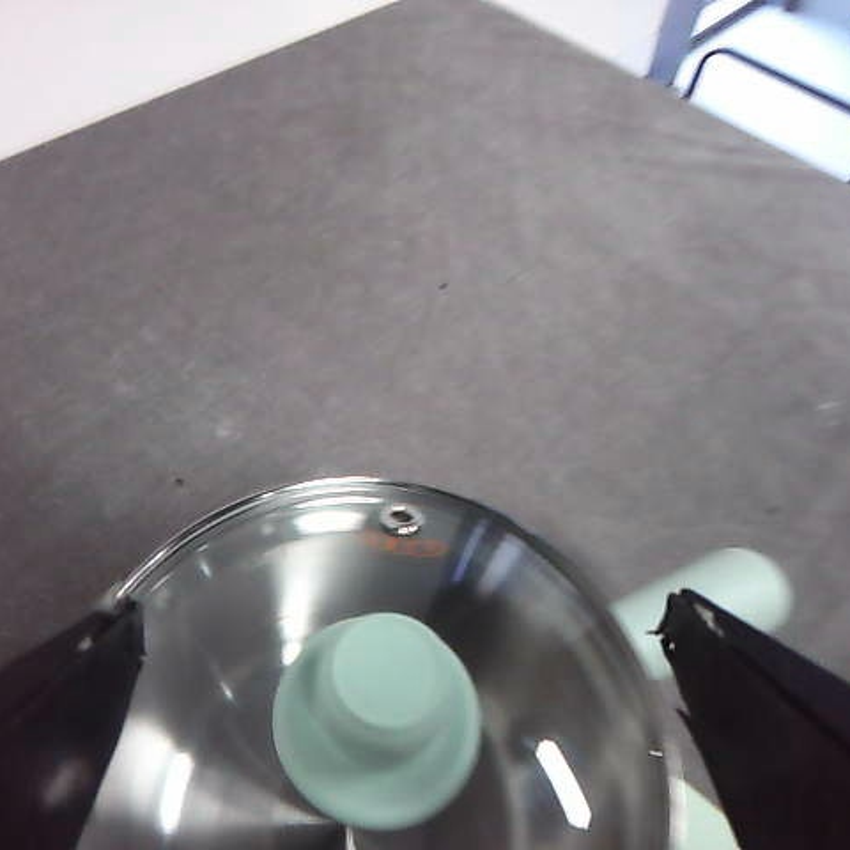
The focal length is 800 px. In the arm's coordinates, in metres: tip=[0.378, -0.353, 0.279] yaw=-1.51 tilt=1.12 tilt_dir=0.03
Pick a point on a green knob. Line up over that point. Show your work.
Green knob: at (374, 718)
Going straight down, the gripper lands at: (385, 802)
Error right in the picture ≈ -0.004 m
Error up in the picture ≈ 0.010 m
Picture right, in the arm's axes = (cos(yaw), sin(yaw)) = (cos(-1.51), sin(-1.51)) = (0.061, -0.998)
Picture up, in the arm's axes = (-sin(yaw), cos(yaw)) = (0.998, 0.061)
Move = error right × picture right + error up × picture up = -0.004 × (0.061, -0.998) + 0.010 × (0.998, 0.061) = (0.010, 0.005) m
Goal = tip + move = (0.378, -0.353) + (0.010, 0.005) = (0.388, -0.348) m
Distance to move = √(0.010² + 0.005²) = 0.011 m
Lined up already (within 0.02 m)? 0.011 < 0.02, so yes
